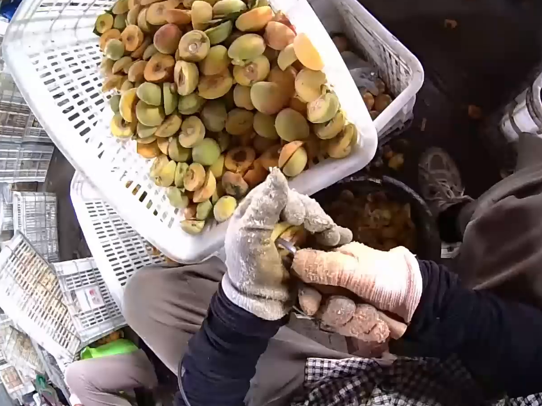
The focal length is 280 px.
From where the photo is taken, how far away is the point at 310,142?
37.8 centimetres

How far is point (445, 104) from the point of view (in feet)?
1.764

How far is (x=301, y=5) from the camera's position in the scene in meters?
0.232

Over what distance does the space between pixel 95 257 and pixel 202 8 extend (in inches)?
27.94

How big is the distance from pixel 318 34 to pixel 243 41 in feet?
0.392

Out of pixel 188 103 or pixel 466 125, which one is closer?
pixel 188 103

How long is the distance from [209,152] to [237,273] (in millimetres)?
254

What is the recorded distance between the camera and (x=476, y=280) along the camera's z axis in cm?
25.1

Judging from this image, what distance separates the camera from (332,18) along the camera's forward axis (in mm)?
556

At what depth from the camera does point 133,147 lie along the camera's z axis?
45.0 cm

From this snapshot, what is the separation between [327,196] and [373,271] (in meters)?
0.406

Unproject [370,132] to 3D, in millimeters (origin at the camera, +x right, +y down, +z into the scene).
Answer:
(119, -86, 310)

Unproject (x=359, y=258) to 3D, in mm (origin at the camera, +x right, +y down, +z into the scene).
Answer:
(69, 44, 206)

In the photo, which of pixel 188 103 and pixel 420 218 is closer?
pixel 188 103

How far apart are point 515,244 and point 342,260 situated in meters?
0.190

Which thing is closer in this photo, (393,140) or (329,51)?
(329,51)

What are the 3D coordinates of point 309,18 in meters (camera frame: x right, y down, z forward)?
(0.033, -0.196, 0.243)

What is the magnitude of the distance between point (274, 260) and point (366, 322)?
91 millimetres

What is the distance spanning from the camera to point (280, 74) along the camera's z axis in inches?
13.67

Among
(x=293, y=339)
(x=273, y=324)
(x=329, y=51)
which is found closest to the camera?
(x=273, y=324)

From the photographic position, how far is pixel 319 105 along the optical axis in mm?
325

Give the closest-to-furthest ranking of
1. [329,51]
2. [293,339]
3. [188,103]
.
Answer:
[329,51] < [188,103] < [293,339]

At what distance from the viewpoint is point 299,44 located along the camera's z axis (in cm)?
28.6
